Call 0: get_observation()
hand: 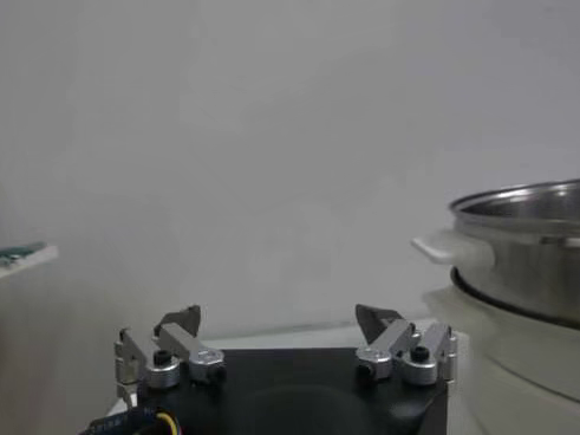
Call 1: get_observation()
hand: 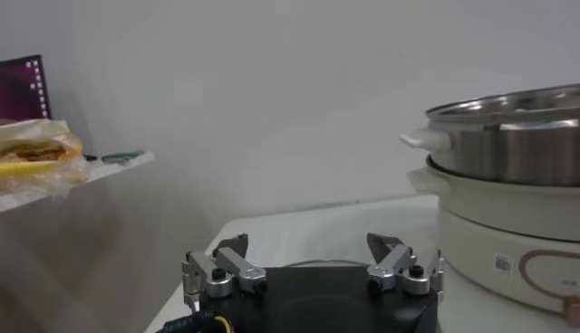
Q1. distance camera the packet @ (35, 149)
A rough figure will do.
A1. The picture puts the packet @ (35, 149) at a depth of 15 inches.

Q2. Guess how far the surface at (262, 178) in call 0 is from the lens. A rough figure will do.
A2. The distance from the camera to the surface at (262, 178) in call 0 is 26 inches.

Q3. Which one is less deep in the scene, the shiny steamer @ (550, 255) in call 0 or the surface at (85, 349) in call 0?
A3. Of the shiny steamer @ (550, 255) in call 0 and the surface at (85, 349) in call 0, nearest the camera position is the shiny steamer @ (550, 255) in call 0.

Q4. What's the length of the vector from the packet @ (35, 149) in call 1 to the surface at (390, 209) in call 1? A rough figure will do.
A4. The surface at (390, 209) in call 1 lies at a distance from the packet @ (35, 149) in call 1 of about 25 inches.

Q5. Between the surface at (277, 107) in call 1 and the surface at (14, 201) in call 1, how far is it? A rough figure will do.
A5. The surface at (14, 201) in call 1 and the surface at (277, 107) in call 1 are 20 inches apart.

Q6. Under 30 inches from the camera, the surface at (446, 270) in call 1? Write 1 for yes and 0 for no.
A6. 1

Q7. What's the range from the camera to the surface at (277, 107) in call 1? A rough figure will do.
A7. The distance from the camera to the surface at (277, 107) in call 1 is 28 inches.

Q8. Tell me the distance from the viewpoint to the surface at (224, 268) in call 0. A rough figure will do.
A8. From the look of it, the surface at (224, 268) in call 0 is 27 inches from the camera.

